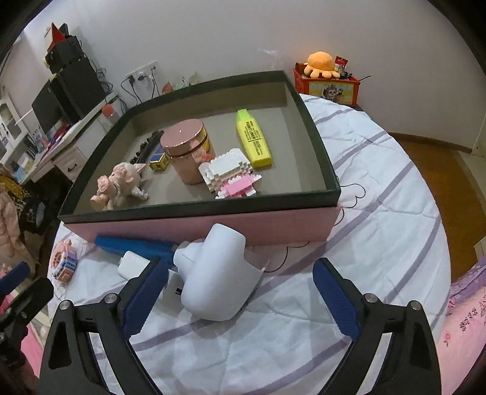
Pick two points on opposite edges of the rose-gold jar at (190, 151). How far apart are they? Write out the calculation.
Physical size ≈ 4.2 cm
Endpoints: (171, 163), (210, 140)
Size in the image = sqrt((210 - 171)^2 + (163 - 140)^2) = 45 px
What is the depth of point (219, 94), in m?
0.254
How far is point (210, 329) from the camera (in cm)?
11.5
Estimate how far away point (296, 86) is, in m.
0.876
